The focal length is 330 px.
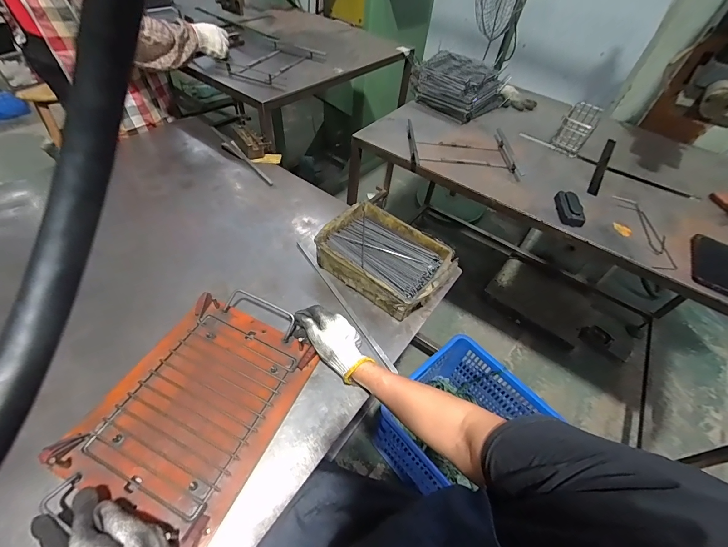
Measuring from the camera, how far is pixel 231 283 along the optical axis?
65.7cm

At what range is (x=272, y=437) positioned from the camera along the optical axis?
0.49m

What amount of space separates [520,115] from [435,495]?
47.40 inches

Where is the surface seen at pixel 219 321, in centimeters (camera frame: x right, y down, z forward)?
(-25.6, 8.5, 58.9)

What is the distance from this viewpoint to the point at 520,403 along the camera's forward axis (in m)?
1.06

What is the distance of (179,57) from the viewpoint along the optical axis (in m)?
0.91

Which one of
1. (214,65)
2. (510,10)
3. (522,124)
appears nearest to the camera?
(214,65)

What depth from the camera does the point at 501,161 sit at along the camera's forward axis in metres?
0.88

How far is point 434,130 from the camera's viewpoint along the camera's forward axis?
1.03 meters

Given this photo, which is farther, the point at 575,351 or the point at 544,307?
the point at 544,307

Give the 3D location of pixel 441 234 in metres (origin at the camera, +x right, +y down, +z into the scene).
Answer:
(0.435, -0.221, 1.865)

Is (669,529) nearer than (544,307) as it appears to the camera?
Yes

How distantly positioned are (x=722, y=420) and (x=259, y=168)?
73.39 inches

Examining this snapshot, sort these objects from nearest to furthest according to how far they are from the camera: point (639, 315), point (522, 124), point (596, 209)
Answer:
point (596, 209) → point (522, 124) → point (639, 315)

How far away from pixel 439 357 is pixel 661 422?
866 millimetres

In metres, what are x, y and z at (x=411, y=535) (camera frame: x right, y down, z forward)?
(0.043, 0.237, 0.299)

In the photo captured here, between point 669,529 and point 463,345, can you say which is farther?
point 463,345

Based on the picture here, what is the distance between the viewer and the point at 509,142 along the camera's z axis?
2.975 ft

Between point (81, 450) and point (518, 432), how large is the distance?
0.55 meters

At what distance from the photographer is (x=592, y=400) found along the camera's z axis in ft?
4.24

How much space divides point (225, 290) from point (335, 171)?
1652 millimetres

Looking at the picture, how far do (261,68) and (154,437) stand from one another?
98.9 cm

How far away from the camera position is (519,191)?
0.81 meters
